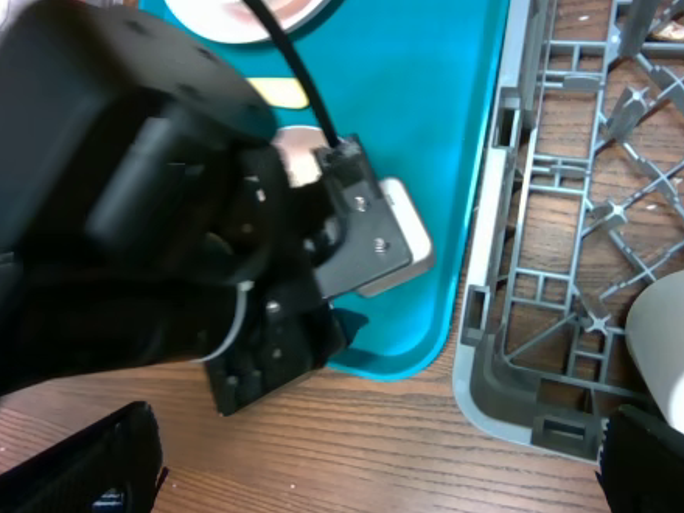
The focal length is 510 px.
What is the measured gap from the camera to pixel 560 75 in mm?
300

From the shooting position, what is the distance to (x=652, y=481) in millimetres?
75

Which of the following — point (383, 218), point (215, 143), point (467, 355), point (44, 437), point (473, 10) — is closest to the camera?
point (215, 143)

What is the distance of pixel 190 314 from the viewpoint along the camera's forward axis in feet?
0.620

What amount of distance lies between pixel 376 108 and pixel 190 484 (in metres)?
0.342

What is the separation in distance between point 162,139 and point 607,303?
0.285 meters

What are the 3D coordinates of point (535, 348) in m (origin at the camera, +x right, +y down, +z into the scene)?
(0.127, 0.060, 0.322)

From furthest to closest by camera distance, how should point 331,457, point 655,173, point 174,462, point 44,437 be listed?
point 44,437 → point 174,462 → point 331,457 → point 655,173

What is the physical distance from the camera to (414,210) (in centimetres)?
20.3

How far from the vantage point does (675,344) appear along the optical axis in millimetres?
215

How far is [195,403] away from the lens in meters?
0.431

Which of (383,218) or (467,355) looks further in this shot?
(467,355)

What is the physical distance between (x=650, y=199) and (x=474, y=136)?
4.57 inches

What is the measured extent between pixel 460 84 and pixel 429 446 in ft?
0.824

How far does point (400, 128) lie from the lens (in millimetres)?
353

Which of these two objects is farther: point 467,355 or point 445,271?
point 445,271

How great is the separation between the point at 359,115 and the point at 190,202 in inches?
9.93

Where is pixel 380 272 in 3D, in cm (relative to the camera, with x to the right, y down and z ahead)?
(1.6, 0.6, 20.4)

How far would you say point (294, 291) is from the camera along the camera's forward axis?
21.6 centimetres

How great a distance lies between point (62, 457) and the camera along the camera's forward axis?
0.074 metres

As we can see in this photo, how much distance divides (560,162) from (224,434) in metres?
0.329

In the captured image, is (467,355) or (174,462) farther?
(174,462)

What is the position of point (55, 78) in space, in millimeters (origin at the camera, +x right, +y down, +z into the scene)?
(-57, -35, 103)
